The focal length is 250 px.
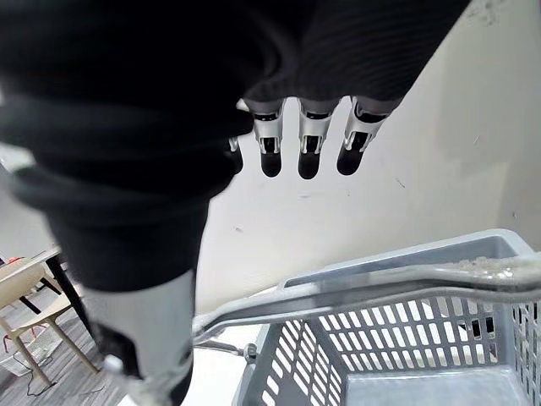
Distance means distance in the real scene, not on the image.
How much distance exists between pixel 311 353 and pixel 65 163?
13.41 inches

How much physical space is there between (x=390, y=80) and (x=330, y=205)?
0.470 meters

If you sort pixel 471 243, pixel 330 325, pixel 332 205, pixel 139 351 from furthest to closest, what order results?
pixel 332 205, pixel 330 325, pixel 471 243, pixel 139 351

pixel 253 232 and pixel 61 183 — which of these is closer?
pixel 61 183

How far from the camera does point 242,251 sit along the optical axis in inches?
25.82

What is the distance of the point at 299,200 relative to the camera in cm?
54.8

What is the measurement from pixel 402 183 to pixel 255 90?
1.534 ft

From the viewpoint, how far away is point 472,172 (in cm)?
42.1

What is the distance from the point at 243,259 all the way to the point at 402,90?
615mm

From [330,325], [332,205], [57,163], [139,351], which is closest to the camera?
[57,163]

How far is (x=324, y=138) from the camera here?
17.1cm

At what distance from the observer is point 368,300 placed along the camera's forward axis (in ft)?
0.397

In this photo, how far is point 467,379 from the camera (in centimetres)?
29.5

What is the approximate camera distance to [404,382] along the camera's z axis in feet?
1.079

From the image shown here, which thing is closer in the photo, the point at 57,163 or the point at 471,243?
the point at 57,163

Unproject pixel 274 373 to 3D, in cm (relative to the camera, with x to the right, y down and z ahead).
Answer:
(1.1, 16.4, 26.2)

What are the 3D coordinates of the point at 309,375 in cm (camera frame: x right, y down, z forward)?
(5.4, 19.2, 30.2)

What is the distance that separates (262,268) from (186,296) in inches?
23.63

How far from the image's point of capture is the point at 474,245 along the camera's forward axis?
243mm

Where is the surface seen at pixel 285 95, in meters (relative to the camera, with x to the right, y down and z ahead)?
(0.006, -0.035, 0.077)

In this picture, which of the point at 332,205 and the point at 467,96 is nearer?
the point at 467,96

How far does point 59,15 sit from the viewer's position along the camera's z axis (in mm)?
36
